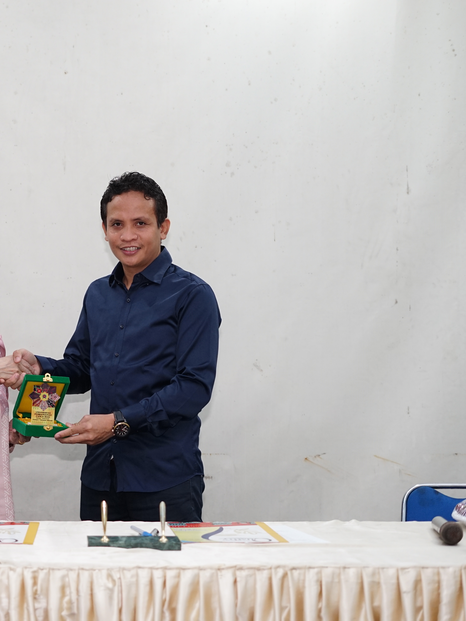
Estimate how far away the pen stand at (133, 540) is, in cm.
293.5
